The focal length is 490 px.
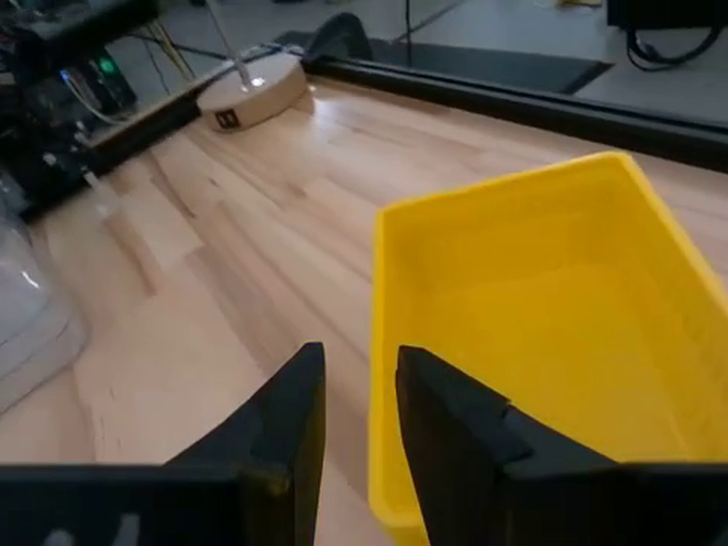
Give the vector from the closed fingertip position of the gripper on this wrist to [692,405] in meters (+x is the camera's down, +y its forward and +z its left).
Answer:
(0.029, 0.077, -0.117)

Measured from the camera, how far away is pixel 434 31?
2.911 meters

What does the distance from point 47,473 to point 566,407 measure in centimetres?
21.0

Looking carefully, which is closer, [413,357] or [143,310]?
[413,357]

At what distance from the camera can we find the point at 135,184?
22.05 inches

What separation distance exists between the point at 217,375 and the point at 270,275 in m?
0.088

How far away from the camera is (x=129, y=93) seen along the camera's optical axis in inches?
126.39

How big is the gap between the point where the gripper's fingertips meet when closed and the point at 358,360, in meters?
0.160

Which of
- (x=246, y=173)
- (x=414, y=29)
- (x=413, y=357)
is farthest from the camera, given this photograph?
(x=414, y=29)

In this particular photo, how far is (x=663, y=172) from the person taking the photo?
310 mm

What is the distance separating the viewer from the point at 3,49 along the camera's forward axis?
442 millimetres

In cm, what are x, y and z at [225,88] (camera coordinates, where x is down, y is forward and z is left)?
(-23.4, 61.0, 17.7)

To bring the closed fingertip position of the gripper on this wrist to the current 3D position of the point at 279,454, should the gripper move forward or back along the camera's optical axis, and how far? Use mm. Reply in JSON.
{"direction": "back", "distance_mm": 50}

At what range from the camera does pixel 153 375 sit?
0.313 metres

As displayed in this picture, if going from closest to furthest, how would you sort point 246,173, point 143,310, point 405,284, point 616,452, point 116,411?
point 616,452
point 405,284
point 116,411
point 143,310
point 246,173

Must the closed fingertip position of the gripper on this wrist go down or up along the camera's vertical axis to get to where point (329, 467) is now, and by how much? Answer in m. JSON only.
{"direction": "down", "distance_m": 0.070}

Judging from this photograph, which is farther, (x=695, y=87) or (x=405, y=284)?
(x=695, y=87)

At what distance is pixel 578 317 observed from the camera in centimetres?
24.0

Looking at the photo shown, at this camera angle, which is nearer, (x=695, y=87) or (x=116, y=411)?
(x=116, y=411)

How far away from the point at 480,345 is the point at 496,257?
48mm

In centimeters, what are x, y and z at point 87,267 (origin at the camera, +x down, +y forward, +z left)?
(-0.5, 44.9, 26.6)

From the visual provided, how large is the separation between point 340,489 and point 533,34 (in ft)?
8.928

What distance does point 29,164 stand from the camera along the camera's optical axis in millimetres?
581

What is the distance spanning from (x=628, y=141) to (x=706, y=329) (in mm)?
202

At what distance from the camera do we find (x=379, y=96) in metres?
0.532

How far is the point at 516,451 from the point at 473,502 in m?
0.012

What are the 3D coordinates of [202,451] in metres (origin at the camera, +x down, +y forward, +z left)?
(0.022, 0.060, 0.020)
